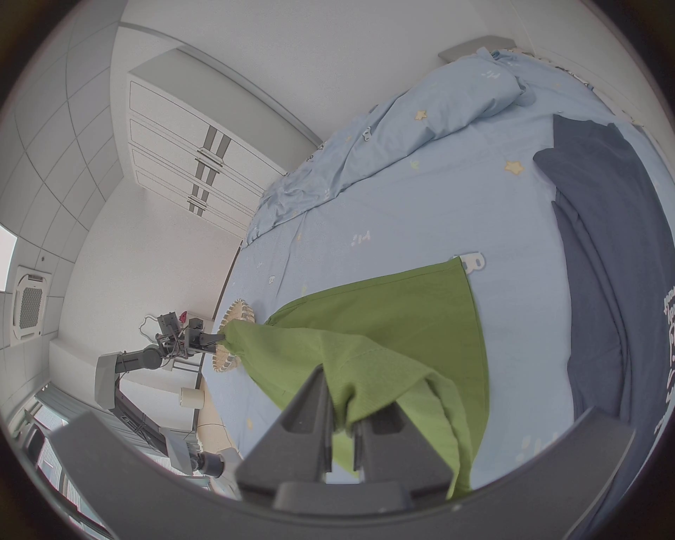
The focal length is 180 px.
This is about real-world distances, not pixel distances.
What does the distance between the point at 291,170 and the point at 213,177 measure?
0.762 meters

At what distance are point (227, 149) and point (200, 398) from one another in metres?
3.516

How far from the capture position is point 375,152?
0.450m

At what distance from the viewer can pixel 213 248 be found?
2.919 m

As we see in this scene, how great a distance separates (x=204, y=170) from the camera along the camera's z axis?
1244 mm

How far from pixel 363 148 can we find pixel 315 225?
0.284 meters

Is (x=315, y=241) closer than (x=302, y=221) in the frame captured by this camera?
Yes

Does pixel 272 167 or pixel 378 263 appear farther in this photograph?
pixel 272 167

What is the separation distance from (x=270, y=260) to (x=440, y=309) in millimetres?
677

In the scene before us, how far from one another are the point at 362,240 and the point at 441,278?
0.652 feet

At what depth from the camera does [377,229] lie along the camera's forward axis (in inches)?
15.05

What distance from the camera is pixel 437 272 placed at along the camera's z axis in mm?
249

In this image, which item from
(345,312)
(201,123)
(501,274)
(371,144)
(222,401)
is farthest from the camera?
(201,123)

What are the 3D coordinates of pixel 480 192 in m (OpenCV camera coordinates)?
(0.240, -0.131, 0.241)

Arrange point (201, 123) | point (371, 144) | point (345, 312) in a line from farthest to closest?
point (201, 123)
point (371, 144)
point (345, 312)

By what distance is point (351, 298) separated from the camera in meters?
0.347

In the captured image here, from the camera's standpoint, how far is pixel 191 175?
131.1 centimetres

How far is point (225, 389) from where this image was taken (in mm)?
608

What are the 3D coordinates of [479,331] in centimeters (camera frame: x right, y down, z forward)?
(17.4, 7.4, 18.1)

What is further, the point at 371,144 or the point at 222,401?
the point at 222,401

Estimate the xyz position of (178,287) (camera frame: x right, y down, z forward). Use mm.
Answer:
(-2722, 280, 2533)

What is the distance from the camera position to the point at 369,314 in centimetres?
30.0

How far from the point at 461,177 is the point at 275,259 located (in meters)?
0.665
